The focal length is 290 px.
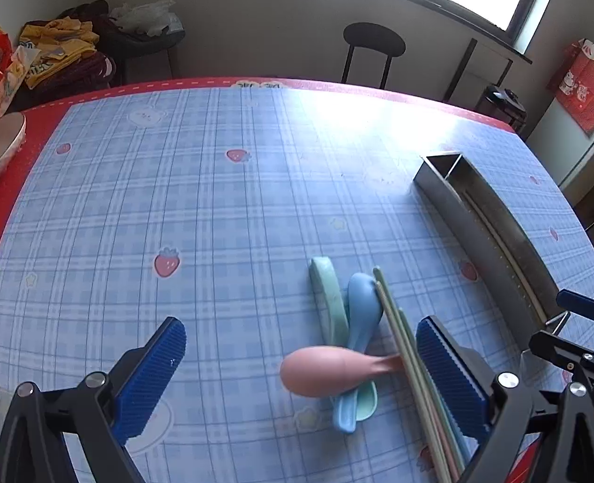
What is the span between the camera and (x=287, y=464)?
0.169 meters

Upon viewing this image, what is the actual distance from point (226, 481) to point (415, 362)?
0.177 metres

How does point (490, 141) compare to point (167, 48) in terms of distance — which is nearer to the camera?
point (490, 141)

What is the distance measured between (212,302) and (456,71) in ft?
5.422

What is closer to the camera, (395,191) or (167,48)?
(395,191)

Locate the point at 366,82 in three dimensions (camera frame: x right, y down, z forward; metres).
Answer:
(0.323, -0.747, 1.189)

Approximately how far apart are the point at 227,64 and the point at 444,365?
1.260 metres

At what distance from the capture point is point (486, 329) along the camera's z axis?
10.14 inches

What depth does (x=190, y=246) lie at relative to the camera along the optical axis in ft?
0.847

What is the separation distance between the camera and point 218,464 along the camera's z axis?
160mm

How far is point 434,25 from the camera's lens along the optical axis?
963 mm

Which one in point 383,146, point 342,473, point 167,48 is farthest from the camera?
point 167,48

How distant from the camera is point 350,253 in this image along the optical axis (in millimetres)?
284

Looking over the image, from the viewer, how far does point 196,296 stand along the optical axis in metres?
0.233

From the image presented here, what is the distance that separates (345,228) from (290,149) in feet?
0.435

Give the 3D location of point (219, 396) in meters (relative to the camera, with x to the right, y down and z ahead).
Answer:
(-0.059, 0.118, 0.191)

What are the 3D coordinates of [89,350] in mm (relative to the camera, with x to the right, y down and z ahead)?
(-175, 91, 185)

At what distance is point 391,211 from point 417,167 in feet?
0.379

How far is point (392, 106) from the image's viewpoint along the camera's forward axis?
1.616 feet

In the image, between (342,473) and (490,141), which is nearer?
(342,473)

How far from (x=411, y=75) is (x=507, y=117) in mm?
537

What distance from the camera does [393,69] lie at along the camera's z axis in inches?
46.13

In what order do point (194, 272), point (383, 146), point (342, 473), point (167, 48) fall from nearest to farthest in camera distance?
point (342, 473) < point (194, 272) < point (383, 146) < point (167, 48)
